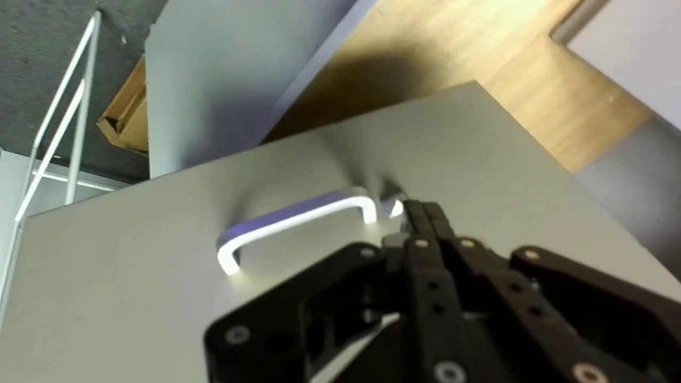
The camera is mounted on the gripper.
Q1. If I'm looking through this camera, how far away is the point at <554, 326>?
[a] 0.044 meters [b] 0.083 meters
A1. [b] 0.083 meters

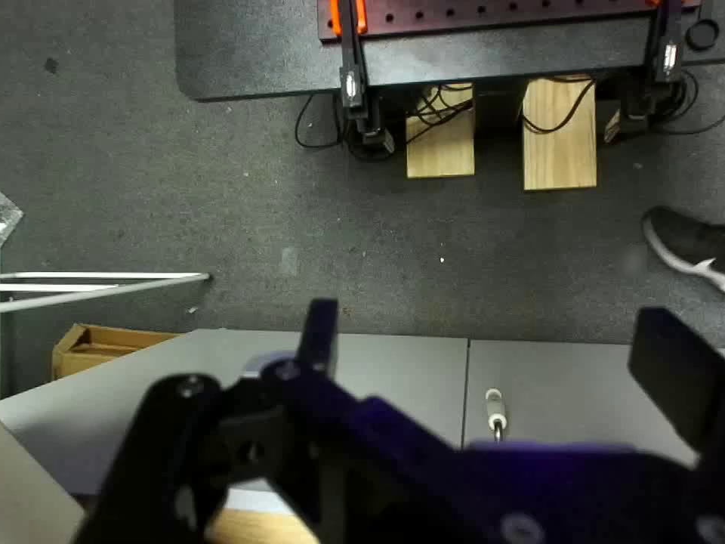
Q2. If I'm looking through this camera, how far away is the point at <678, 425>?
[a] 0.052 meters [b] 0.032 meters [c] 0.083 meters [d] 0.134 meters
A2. [d] 0.134 meters

